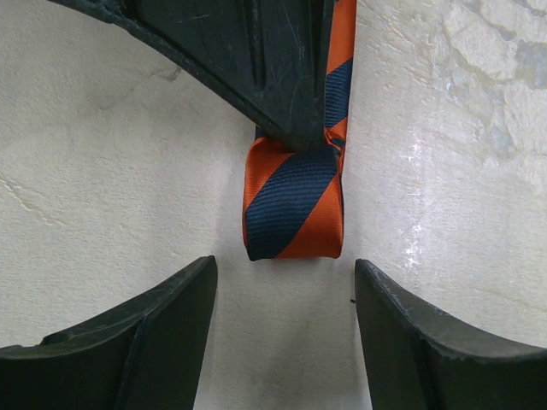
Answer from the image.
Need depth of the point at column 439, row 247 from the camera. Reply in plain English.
The point at column 439, row 247 lies at roughly 6.2 in from the camera.
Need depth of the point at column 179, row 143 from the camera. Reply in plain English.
The point at column 179, row 143 lies at roughly 6.5 in from the camera.
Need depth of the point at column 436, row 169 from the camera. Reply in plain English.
The point at column 436, row 169 lies at roughly 6.4 in from the camera.
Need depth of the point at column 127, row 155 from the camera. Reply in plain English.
The point at column 127, row 155 lies at roughly 6.5 in from the camera.
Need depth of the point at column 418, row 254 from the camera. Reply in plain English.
The point at column 418, row 254 lies at roughly 6.2 in from the camera.
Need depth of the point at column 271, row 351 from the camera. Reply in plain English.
The point at column 271, row 351 lies at roughly 6.0 in from the camera.
